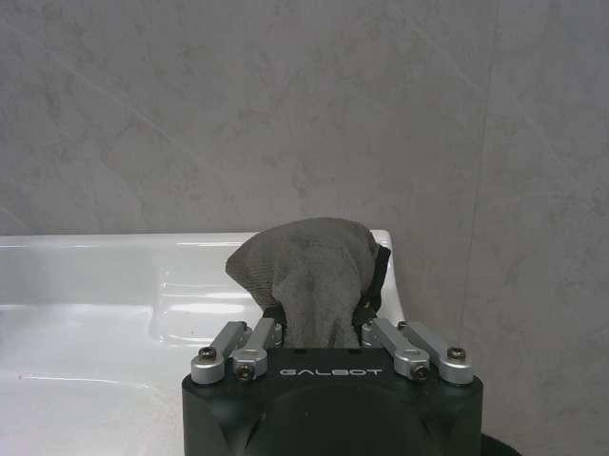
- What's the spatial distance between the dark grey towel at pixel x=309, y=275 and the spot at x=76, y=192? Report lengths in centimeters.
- Somewhere around 28.5 centimeters.
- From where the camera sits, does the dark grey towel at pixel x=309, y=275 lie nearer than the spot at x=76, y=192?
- Yes.
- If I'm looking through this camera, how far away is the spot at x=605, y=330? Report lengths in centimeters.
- The spot at x=605, y=330 sits about 36.8 centimeters away.
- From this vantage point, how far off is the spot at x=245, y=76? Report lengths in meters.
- Close to 0.309 meters.
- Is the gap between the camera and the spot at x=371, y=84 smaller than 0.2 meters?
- No.
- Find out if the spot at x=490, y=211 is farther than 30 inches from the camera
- No.
